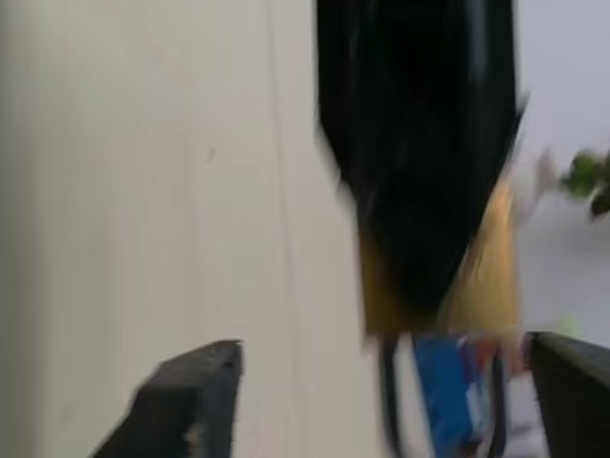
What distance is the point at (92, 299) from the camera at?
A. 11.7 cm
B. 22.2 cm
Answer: B
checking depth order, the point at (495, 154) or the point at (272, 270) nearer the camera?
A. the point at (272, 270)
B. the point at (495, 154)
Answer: B
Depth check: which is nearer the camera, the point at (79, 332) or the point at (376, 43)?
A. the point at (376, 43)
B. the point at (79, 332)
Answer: A
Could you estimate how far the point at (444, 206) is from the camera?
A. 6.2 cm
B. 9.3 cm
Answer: B
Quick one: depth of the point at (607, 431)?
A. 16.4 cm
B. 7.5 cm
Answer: B
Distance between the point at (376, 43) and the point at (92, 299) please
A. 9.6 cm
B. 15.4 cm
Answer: B
